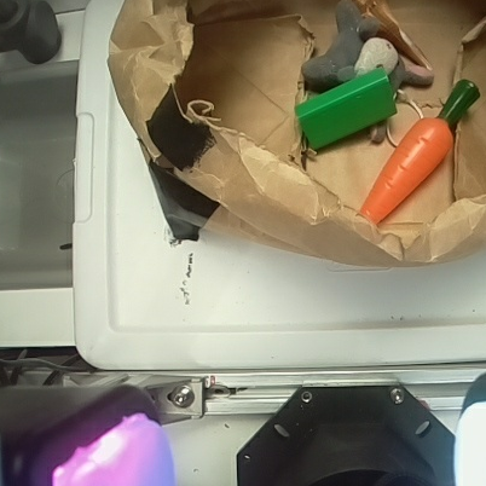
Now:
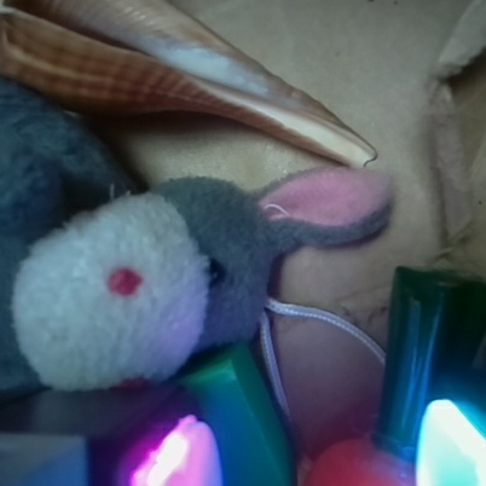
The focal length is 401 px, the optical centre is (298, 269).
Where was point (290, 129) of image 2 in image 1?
[416, 52]
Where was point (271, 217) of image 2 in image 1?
[407, 68]
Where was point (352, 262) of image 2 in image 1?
[421, 92]
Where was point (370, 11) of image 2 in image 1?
[442, 33]
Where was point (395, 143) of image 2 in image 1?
[440, 66]
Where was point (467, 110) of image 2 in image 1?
[460, 63]
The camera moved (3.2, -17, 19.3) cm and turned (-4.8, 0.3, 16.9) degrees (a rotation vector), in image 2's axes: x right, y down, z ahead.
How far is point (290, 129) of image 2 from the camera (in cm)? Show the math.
Match in image 1: (416, 52)
Lens distortion: too large to triangulate
Depth ≈ 7.0 cm
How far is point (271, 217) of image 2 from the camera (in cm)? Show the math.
Match in image 1: (407, 68)
Lens distortion: too large to triangulate
Depth ≈ 6.8 cm
